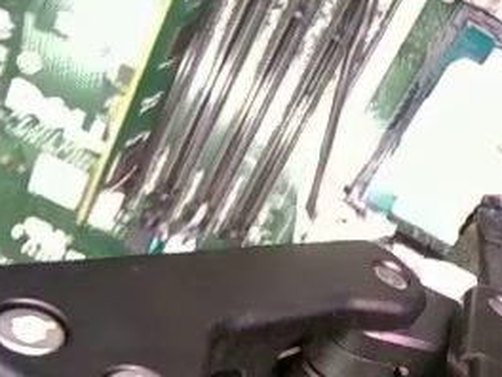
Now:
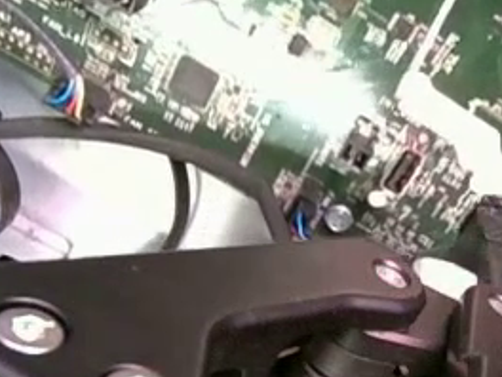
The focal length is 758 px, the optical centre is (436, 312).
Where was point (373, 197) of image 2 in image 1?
out of view
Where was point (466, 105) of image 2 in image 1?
hidden
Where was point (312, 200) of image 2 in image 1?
out of view
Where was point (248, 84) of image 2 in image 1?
hidden
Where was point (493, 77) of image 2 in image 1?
hidden
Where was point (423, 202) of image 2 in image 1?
out of view
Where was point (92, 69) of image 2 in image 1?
out of view
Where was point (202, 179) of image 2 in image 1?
out of view
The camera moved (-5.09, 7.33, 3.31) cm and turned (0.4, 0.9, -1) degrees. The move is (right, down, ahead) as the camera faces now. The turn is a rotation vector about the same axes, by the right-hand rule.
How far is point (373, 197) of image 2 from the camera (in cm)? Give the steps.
In image 1: out of view, so can't triangulate
Depth by eye: about 20.4 cm
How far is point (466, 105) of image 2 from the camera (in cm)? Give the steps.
In image 1: hidden, so can't triangulate
Depth by eye: about 20.2 cm
